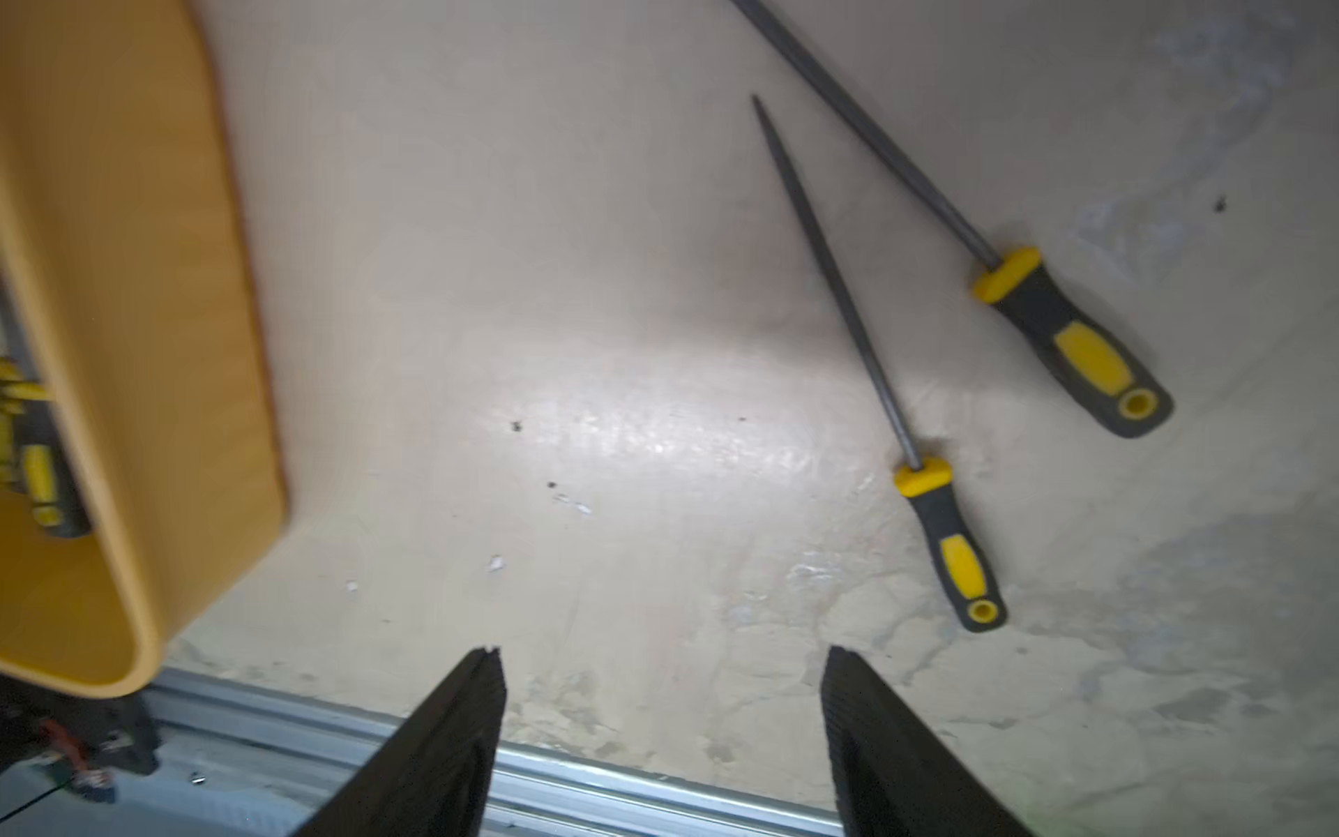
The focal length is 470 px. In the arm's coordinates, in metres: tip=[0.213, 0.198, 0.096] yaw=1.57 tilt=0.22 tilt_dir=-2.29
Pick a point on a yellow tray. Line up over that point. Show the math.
Yellow tray: at (123, 251)
Going straight down, the gripper lands at: (703, 485)
Offset right in the picture ≈ -0.161 m
Offset up in the picture ≈ 0.077 m
Picture right, in the arm's axes = (cos(yaw), sin(yaw)) = (cos(1.57), sin(1.57)) = (0.001, 1.000)
Picture up, in the arm's axes = (-sin(yaw), cos(yaw)) = (-1.000, 0.001)
Move = offset right * picture right + offset up * picture up = -0.161 * (0.001, 1.000) + 0.077 * (-1.000, 0.001) = (-0.077, -0.161) m
New position = tip + move = (0.213, 0.198) + (-0.077, -0.161) = (0.136, 0.037) m
Distance to move = sqrt((-0.077)^2 + (-0.161)^2) = 0.178 m
Lined up already (within 0.02 m)? 0.178 >= 0.02, so no
